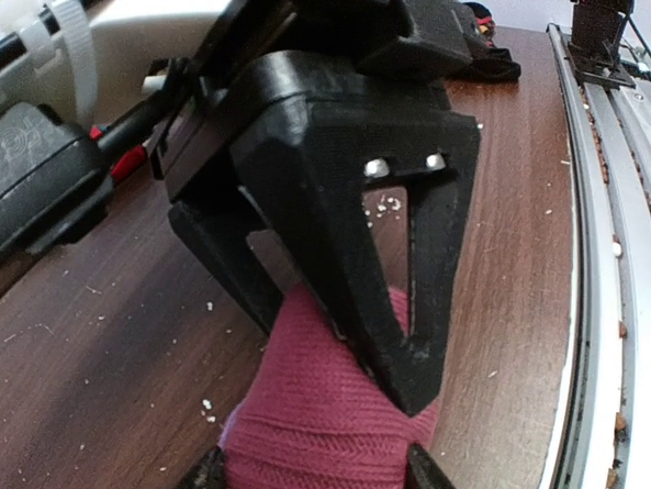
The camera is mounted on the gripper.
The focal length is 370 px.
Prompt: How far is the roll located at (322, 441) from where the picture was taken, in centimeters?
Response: 7.7 centimetres

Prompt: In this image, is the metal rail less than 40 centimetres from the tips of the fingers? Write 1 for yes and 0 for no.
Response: 1

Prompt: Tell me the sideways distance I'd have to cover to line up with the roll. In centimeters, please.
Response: right 0.2 centimetres

